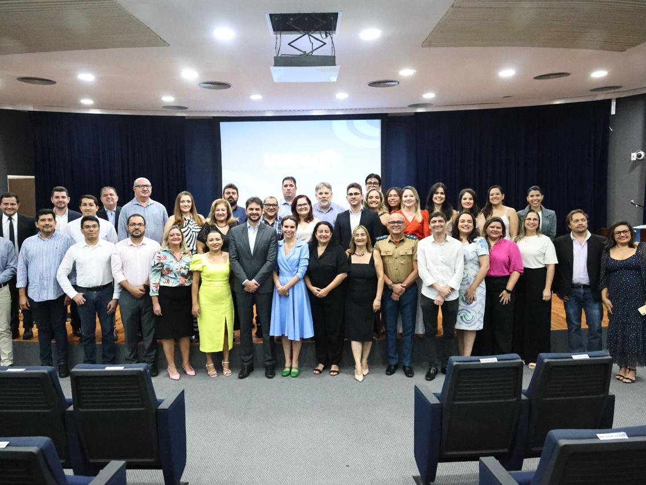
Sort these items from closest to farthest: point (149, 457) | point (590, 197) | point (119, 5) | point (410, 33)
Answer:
1. point (149, 457)
2. point (119, 5)
3. point (410, 33)
4. point (590, 197)

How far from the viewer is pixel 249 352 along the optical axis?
439 cm

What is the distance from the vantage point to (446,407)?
2.38m

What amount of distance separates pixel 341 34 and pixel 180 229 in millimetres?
2602

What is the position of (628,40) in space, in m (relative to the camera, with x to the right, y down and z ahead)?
(3.28, -2.17, 5.00)

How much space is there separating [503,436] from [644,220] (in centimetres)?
720

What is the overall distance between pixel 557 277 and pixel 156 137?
7.78 metres

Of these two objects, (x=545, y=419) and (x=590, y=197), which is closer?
(x=545, y=419)

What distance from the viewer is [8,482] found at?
59.6 inches

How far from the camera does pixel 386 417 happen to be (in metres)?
3.52

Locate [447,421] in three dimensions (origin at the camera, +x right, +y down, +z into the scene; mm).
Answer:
(646, 925, 2397)

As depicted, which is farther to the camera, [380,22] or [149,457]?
[380,22]

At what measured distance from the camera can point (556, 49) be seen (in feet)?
17.7

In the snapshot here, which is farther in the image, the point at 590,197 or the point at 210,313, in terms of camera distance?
the point at 590,197

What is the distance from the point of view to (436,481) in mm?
2703

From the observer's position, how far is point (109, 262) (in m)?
4.24

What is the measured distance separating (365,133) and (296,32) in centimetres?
479

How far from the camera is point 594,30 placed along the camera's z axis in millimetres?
4682

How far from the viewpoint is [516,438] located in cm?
252

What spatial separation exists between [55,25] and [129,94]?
3192 millimetres

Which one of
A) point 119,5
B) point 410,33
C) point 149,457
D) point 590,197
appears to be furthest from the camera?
point 590,197

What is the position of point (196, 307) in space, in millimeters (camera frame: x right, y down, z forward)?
(-1170, 603, 4259)

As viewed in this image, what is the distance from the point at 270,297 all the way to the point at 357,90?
440 cm
